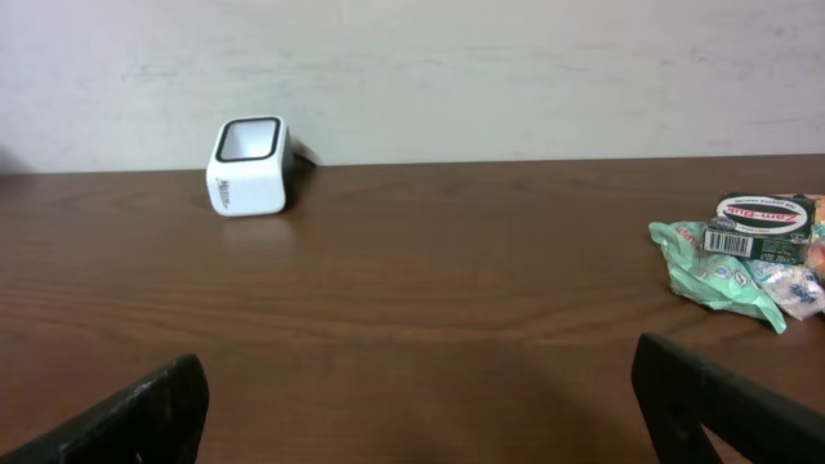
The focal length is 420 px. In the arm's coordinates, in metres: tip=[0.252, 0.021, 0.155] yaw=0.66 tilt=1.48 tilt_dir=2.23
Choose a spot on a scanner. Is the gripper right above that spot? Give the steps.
Scanner: pixel (249, 164)
Spot straight below the gripper: below the image
Offset right in the image ≈ -0.181 m
Offset up in the image ≈ 0.370 m
Image right, in the arm's axes = (cos(yaw), sin(yaw)) = (cos(0.66), sin(0.66)) = (0.790, 0.613)
Image up, in the arm's axes = (-sin(yaw), cos(yaw)) = (-0.613, 0.790)
Move = offset right × image right + offset up × image up = -0.181 × (0.790, 0.613) + 0.370 × (-0.613, 0.790) = (-0.370, 0.181) m
New position = tip + move = (0.252, 0.021) + (-0.370, 0.181) = (-0.118, 0.202) m
Distance to move = √((-0.370)² + 0.181²) = 0.412 m
Lined up (within 0.02 m)? 0.412 ≥ 0.02, so no
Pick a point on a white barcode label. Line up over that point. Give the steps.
White barcode label: pixel (730, 242)
Spot straight below the gripper: below the image
Offset right in the image ≈ 0.252 m
Offset up in the image ≈ 0.220 m
Image right, in the arm's axes = (cos(yaw), sin(yaw)) = (cos(0.66), sin(0.66)) = (0.790, 0.613)
Image up, in the arm's axes = (-sin(yaw), cos(yaw)) = (-0.613, 0.790)
Move = offset right × image right + offset up × image up = 0.252 × (0.790, 0.613) + 0.220 × (-0.613, 0.790) = (0.064, 0.328) m
New position = tip + move = (0.252, 0.021) + (0.064, 0.328) = (0.316, 0.349) m
Distance to move = √(0.064² + 0.328²) = 0.334 m
Lined up to begin with (within 0.02 m)? 0.334 ≥ 0.02, so no
